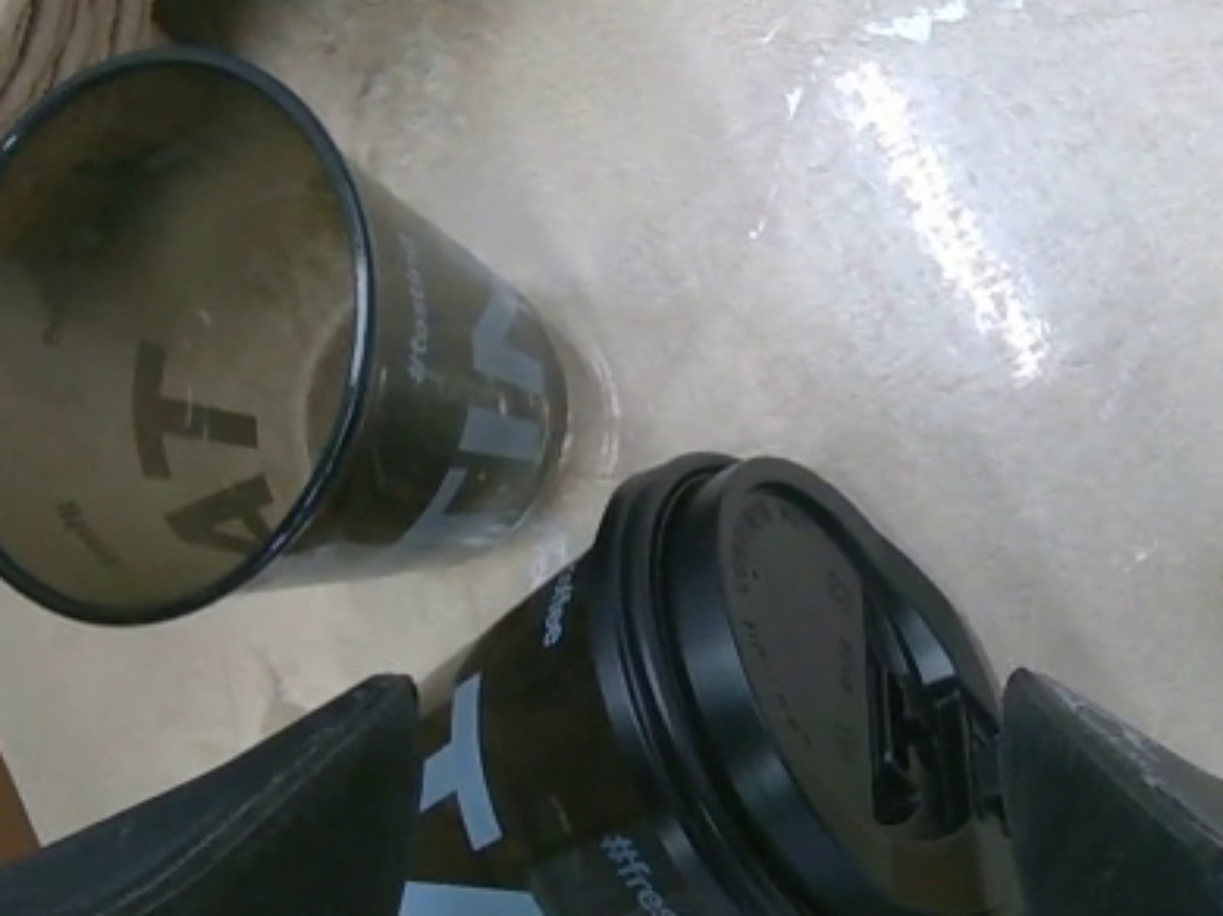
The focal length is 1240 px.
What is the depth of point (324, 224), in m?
0.242
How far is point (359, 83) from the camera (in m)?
0.289
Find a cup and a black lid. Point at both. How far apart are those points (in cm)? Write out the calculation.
Cup: pixel (208, 362), depth ≈ 24.7 cm
Black lid: pixel (807, 688), depth ≈ 16.8 cm
Difference across the image ≈ 12.8 cm
Depth difference = 24.7 − 16.8 = 7.9 cm
Total distance = √(difference across the image² + depth difference²) = √(12.8² + 7.9²) = 15.0 cm
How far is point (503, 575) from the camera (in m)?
0.269
